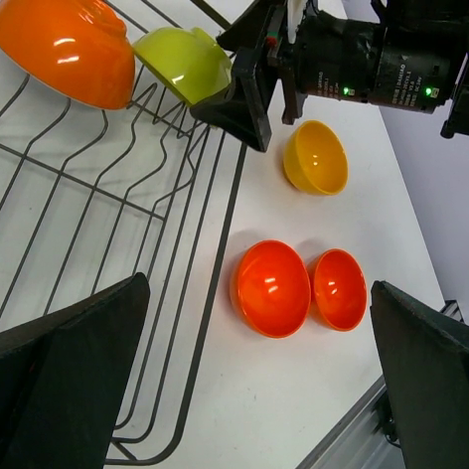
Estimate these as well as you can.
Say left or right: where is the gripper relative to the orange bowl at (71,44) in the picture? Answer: right
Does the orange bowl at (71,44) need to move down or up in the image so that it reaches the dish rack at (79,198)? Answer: down
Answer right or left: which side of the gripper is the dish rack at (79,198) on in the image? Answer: left
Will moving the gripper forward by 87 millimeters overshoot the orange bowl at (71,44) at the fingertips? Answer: nope
